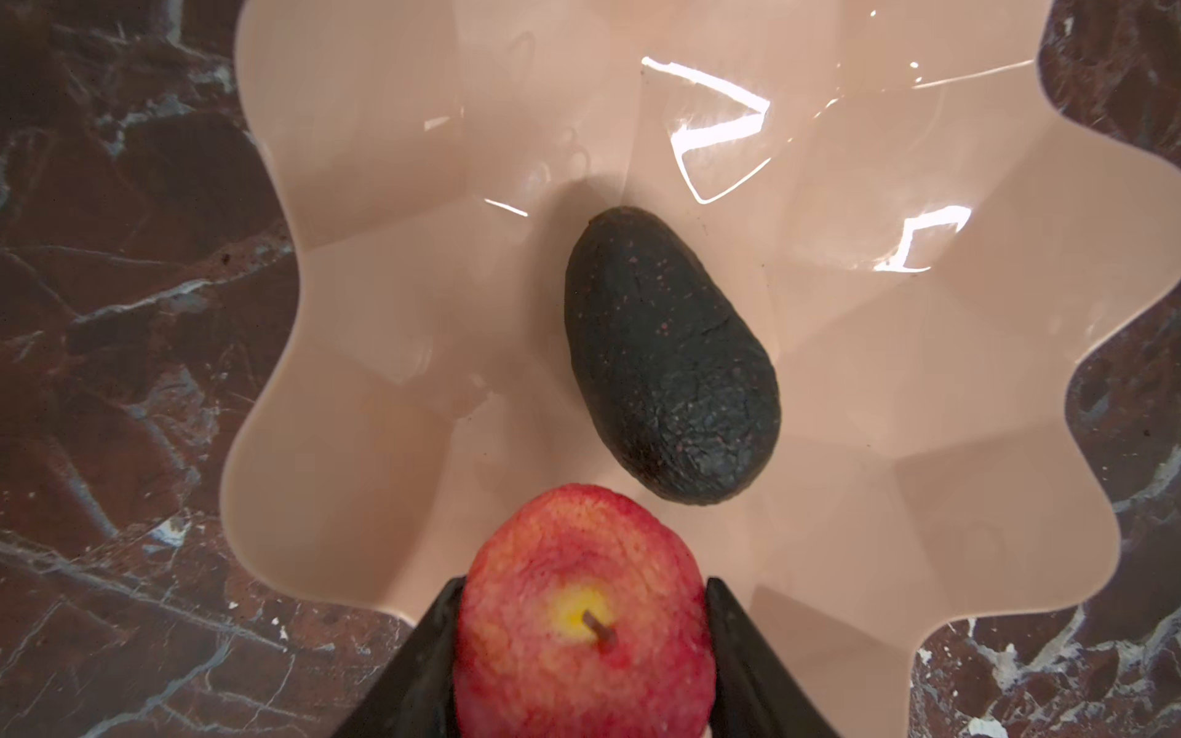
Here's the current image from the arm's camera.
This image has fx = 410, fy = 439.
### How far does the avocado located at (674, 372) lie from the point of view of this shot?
11.0 cm

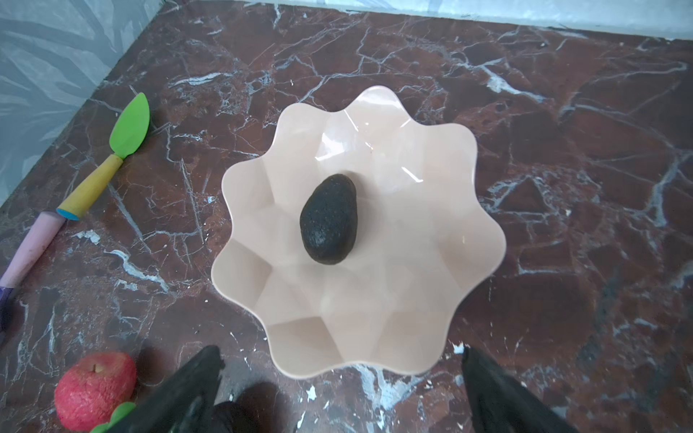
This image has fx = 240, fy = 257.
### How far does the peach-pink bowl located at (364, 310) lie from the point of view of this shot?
22.5 cm

